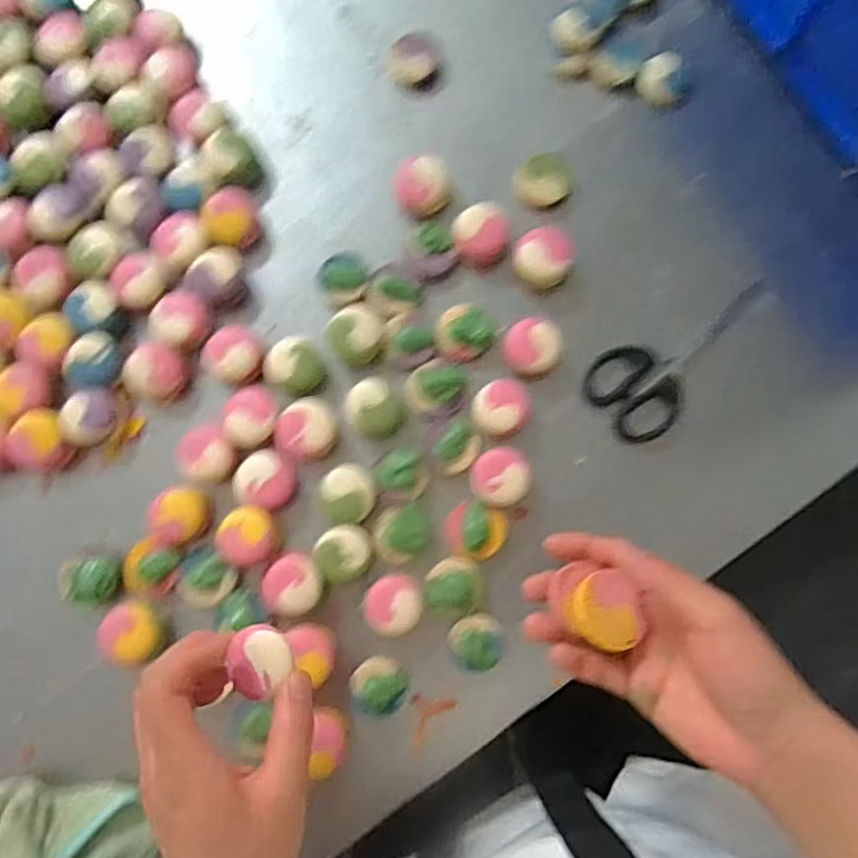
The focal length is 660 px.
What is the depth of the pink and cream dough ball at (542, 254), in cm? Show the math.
Endpoints: (542, 225), (542, 291)
Physical size ≈ 4.6 cm
Size in the image = 291 - 225 = 66 px
Depth = focal length × physical size / size in the image = 660 × 4.6 / 66 = 46.0 cm
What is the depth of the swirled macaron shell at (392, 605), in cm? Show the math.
Endpoints: (392, 574), (392, 637)
Physical size ≈ 4.1 cm
Size in the image = 637 - 574 = 63 px
Depth = focal length × physical size / size in the image = 660 × 4.1 / 63 = 43.0 cm
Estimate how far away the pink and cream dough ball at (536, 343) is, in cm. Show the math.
Endpoints: (501, 346), (563, 346)
Physical size ≈ 4.3 cm
Size in the image = 563 - 501 = 62 px
Depth = focal length × physical size / size in the image = 660 × 4.3 / 62 = 45.8 cm
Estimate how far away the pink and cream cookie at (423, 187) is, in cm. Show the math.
Endpoints: (423, 155), (423, 220)
Physical size ≈ 4.6 cm
Size in the image = 220 - 155 = 65 px
Depth = focal length × physical size / size in the image = 660 × 4.6 / 65 = 46.7 cm
